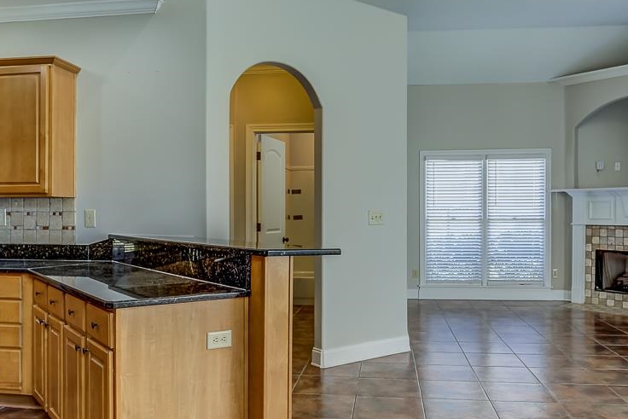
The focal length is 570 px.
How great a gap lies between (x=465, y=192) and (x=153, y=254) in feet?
17.4

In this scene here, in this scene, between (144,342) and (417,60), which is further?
(417,60)

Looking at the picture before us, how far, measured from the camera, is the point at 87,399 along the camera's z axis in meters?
2.45

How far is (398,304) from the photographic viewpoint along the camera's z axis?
4.80 m

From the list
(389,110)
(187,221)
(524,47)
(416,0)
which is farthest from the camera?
(524,47)

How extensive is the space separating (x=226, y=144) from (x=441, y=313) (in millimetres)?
3854

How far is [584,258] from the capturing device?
24.0 feet

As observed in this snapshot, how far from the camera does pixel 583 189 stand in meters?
7.32

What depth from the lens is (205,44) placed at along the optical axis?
3798 mm

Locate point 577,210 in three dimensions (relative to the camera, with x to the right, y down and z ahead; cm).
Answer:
(336, 2, 735)

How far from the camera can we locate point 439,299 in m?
7.70

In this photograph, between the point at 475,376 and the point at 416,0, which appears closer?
the point at 475,376

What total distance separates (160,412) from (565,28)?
654cm

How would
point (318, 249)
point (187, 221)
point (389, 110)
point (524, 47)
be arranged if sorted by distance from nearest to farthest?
point (318, 249), point (187, 221), point (389, 110), point (524, 47)

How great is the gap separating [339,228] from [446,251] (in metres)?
3.74

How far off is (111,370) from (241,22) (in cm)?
263

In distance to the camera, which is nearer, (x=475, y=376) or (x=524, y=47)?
(x=475, y=376)

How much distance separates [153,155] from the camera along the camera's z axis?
3907mm

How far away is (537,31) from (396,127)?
10.6 feet

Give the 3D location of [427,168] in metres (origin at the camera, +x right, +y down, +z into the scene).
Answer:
(1.53, -0.55, 7.80)

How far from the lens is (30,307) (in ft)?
11.0

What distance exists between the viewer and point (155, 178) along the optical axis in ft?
12.8

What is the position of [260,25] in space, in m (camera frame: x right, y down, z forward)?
(-0.38, -1.31, 4.07)
